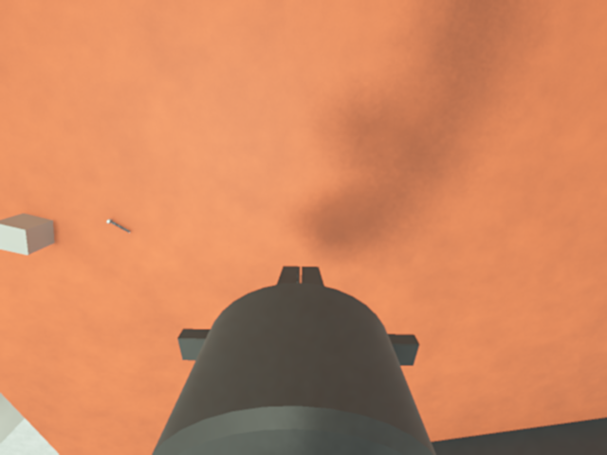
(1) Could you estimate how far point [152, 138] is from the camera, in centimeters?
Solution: 22.7
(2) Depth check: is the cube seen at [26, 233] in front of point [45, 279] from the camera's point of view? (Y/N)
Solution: Y.
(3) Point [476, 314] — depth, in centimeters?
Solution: 31.9
